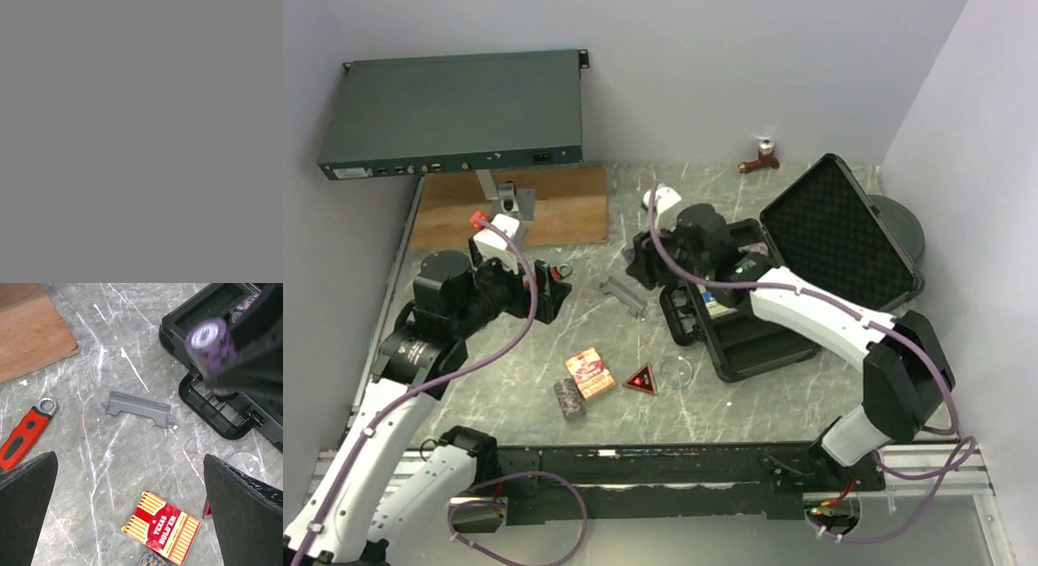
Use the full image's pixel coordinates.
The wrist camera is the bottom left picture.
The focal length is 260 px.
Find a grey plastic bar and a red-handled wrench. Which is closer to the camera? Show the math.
Grey plastic bar: at (138, 408), depth ≈ 42.8 cm
Red-handled wrench: at (15, 442), depth ≈ 37.1 cm
Depths: 37.1 < 42.8
Closer: red-handled wrench
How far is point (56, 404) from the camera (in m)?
0.407
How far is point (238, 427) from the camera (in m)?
0.425
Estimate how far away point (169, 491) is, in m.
0.397
